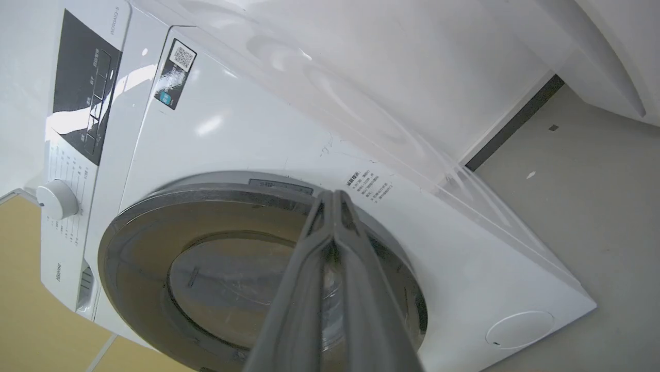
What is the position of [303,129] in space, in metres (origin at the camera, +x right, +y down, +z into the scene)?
(-0.026, -0.056, 0.263)

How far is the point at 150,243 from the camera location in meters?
0.330

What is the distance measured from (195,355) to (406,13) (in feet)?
2.924

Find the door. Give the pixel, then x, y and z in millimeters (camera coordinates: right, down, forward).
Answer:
[154,247], at (-237, 87, 338)

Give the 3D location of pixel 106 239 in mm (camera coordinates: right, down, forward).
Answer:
(-285, 72, 315)

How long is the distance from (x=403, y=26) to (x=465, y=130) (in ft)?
1.160

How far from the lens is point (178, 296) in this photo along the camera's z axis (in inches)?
16.89

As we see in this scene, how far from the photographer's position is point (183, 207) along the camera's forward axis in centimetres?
27.8

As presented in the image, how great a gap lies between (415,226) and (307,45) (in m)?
0.575

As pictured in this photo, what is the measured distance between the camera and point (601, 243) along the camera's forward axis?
1.463 feet

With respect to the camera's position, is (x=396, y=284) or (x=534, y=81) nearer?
(x=396, y=284)

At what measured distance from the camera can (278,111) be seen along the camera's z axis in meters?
0.255

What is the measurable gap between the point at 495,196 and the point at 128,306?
82.8cm

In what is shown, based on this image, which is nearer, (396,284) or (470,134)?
(396,284)

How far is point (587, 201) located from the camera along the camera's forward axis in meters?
0.501

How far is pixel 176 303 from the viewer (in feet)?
1.425

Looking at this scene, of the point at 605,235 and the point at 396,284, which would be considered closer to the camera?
the point at 396,284

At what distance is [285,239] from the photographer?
12.39 inches
